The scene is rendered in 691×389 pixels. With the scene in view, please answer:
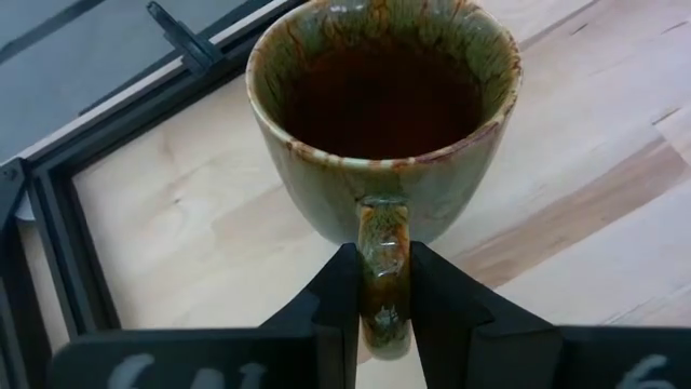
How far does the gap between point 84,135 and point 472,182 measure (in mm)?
283

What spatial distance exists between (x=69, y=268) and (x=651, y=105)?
1.319ft

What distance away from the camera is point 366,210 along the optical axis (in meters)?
0.10

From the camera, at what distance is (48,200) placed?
0.25 meters

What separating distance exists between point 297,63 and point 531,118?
170 millimetres

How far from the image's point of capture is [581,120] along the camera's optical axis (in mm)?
225

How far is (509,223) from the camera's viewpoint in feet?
0.71

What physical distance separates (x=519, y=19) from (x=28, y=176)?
0.38 m

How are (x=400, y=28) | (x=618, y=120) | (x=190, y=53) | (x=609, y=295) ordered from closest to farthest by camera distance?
(x=400, y=28)
(x=609, y=295)
(x=618, y=120)
(x=190, y=53)

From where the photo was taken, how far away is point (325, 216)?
12.1 centimetres

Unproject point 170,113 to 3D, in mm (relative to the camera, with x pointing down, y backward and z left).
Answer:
(-64, -266, 137)

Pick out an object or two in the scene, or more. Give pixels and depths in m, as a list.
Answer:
- dark mug [385, 120]: 0.162 m

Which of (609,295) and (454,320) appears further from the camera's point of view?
(609,295)

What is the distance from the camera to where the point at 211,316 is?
23.3cm

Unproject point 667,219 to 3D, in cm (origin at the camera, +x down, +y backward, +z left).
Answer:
(1.3, -20.5, -18.9)

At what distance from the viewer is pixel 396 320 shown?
0.09 metres

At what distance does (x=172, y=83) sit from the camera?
257 mm

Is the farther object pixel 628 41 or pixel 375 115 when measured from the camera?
pixel 628 41
